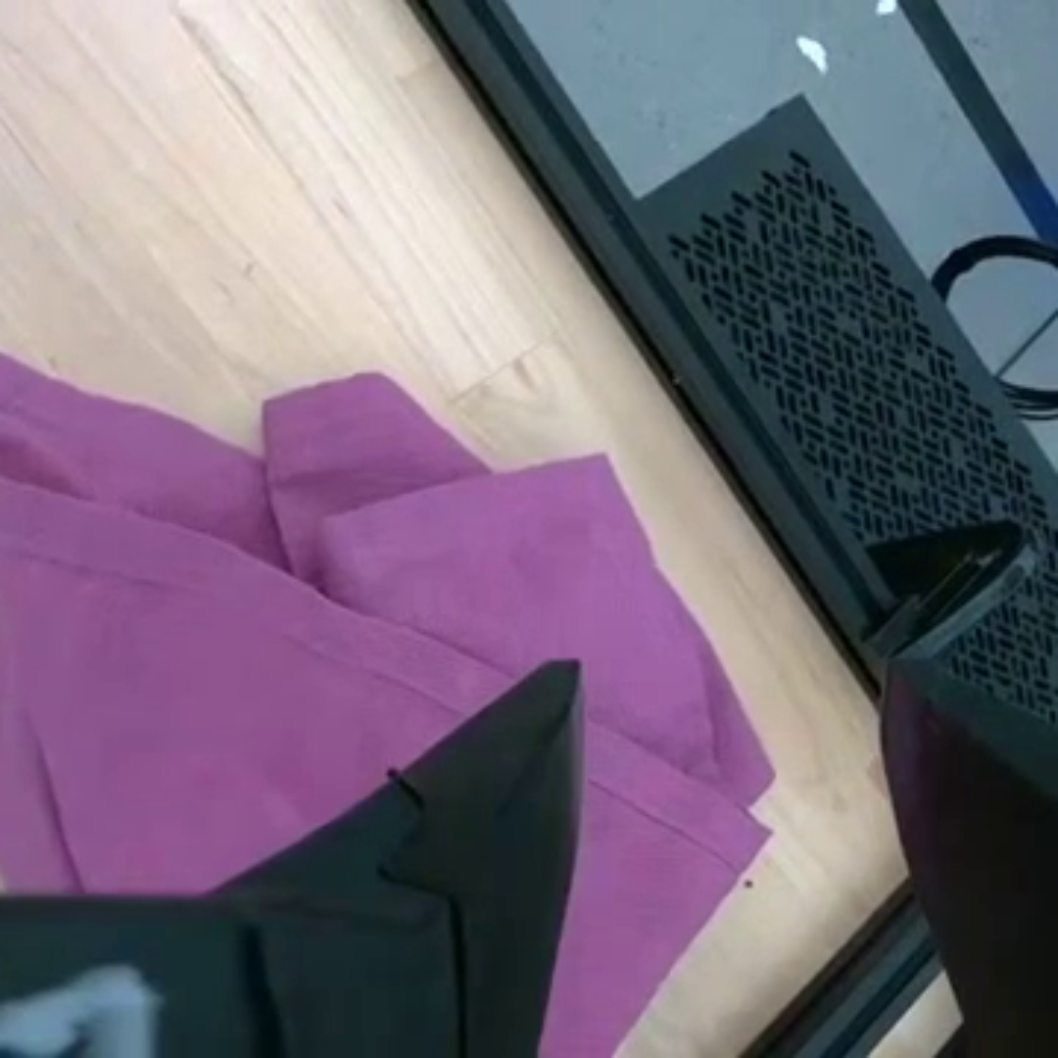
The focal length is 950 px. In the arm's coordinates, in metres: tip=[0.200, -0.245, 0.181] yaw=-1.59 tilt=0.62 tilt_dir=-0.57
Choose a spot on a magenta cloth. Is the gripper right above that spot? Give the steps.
Magenta cloth: pixel (277, 606)
Where the gripper would land: (456, 689)
Error right in the picture ≈ -0.051 m
Error up in the picture ≈ 0.020 m
Picture right, in the arm's axes = (cos(yaw), sin(yaw)) = (cos(-1.59), sin(-1.59)) = (-0.019, -1.000)
Picture up, in the arm's axes = (-sin(yaw), cos(yaw)) = (1.000, -0.019)
Move = error right · picture right + error up · picture up = -0.051 · (-0.019, -1.000) + 0.020 · (1.000, -0.019) = (0.021, 0.051) m
Target = tip + move = (0.200, -0.245) + (0.021, 0.051) = (0.221, -0.194) m
Distance to move = √(0.021² + 0.051²) = 0.055 m
Lined up (within 0.02 m)? 0.055 ≥ 0.02, so no
